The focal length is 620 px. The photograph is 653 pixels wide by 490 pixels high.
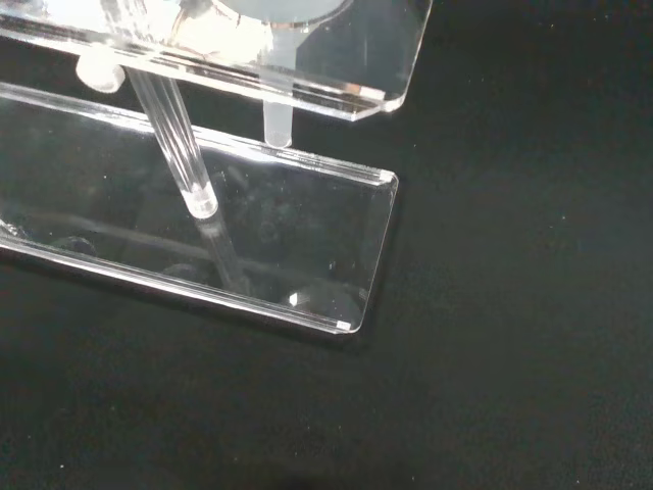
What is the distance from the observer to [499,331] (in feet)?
1.040

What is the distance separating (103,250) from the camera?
0.332 metres

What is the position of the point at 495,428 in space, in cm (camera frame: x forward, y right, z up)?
(29.8, 7.9, -8.6)

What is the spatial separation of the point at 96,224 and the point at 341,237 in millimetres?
132

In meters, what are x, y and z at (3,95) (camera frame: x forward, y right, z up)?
(0.373, -0.193, 0.090)

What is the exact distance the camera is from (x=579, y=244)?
0.337 metres

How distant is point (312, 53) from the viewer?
165 mm

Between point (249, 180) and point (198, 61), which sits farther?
point (249, 180)

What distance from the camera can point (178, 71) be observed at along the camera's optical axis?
0.171 m

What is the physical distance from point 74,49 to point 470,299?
0.734 ft

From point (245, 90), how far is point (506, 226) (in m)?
0.212

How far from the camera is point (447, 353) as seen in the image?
31.2 cm

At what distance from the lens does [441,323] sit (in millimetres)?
318

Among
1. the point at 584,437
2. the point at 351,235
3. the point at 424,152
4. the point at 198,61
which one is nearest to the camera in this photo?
the point at 198,61

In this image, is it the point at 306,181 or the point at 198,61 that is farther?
the point at 306,181

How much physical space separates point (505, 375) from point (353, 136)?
0.158 metres

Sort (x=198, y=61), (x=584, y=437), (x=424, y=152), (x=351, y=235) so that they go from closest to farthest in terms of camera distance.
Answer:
(x=198, y=61) < (x=584, y=437) < (x=351, y=235) < (x=424, y=152)

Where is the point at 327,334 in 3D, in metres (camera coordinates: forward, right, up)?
(0.315, -0.001, -0.045)

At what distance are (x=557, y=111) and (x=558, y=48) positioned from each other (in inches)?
1.92

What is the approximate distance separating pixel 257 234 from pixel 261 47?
0.177m

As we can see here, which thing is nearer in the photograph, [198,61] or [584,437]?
[198,61]

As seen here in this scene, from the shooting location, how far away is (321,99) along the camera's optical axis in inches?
6.46

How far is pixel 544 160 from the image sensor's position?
0.359 m
